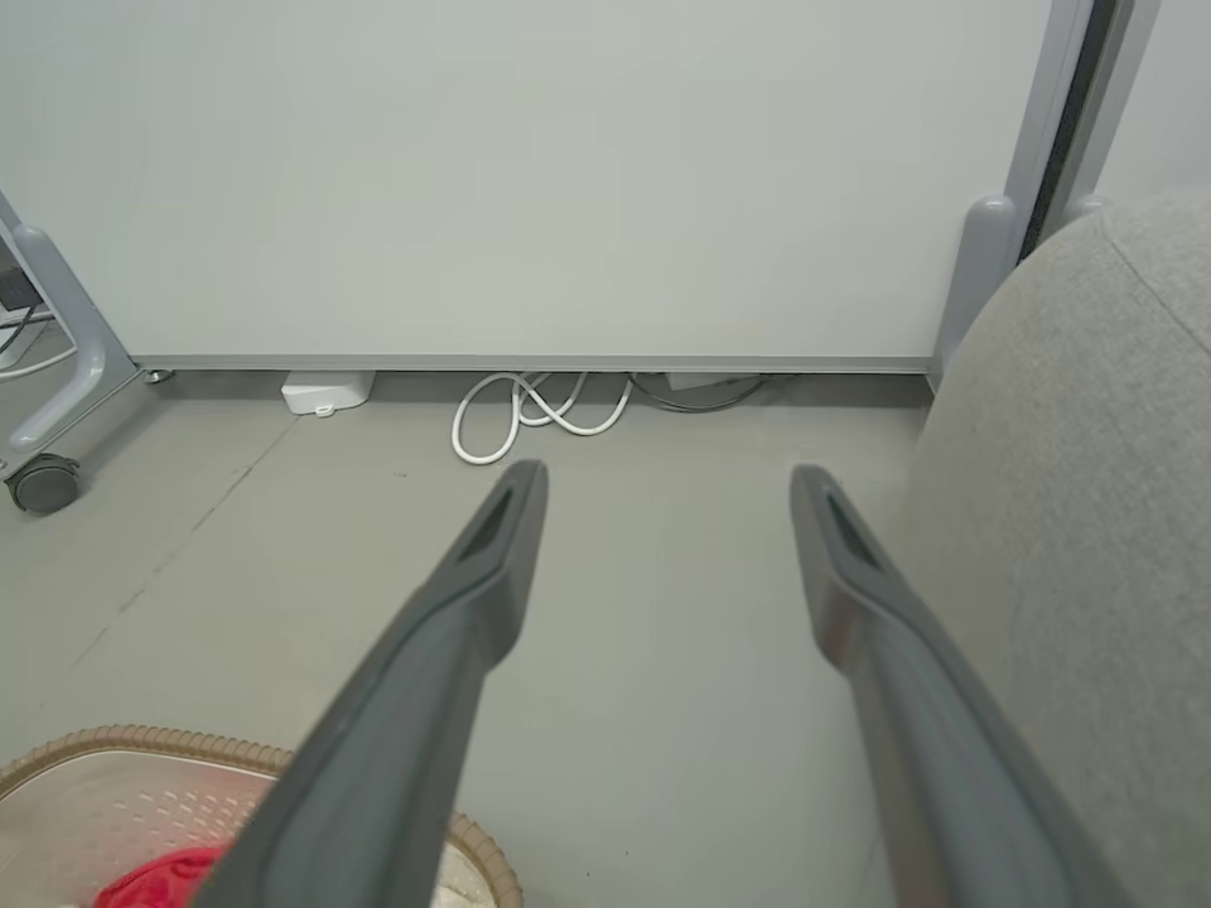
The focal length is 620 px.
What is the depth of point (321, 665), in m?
0.49
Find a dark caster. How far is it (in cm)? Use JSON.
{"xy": [46, 483], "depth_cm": 62.9}
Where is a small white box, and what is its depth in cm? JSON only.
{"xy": [326, 394], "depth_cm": 73.9}
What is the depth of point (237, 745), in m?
0.28
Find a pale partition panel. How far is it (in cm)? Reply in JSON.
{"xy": [527, 177], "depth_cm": 54.2}
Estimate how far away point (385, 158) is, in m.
0.54
